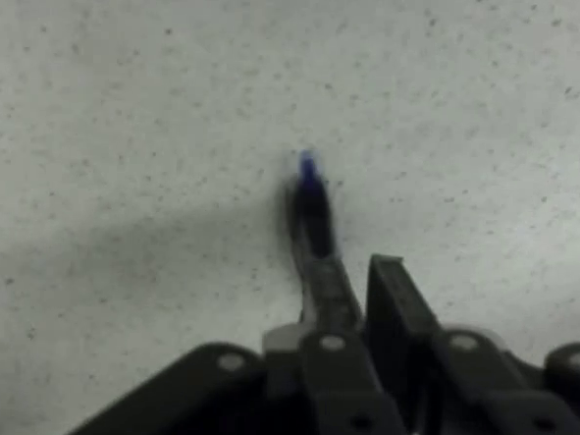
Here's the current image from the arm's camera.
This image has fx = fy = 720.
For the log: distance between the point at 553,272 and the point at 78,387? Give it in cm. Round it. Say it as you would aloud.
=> eighteen centimetres
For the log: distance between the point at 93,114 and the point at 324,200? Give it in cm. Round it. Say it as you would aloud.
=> eight centimetres
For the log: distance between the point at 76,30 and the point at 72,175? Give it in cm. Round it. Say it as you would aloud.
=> five centimetres
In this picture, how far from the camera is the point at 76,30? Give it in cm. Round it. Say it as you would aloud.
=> nineteen centimetres
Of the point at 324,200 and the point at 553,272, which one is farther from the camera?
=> the point at 553,272
